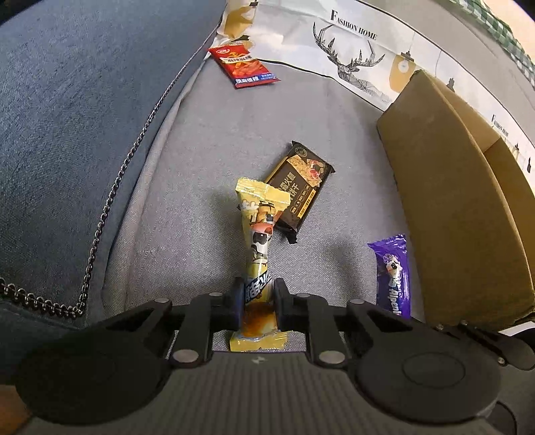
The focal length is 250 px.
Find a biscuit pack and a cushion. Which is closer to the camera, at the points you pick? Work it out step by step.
Biscuit pack: at (301, 187), depth ≈ 21.6 cm
Cushion: at (351, 50), depth ≈ 43.6 cm
Compare the depths: 21.6 < 43.6
Answer: biscuit pack
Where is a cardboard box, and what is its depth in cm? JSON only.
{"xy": [461, 214], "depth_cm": 18.5}
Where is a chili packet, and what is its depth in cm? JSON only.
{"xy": [243, 65], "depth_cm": 31.6}
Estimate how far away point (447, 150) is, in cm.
20.9
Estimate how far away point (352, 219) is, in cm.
24.0
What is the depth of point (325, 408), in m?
0.04
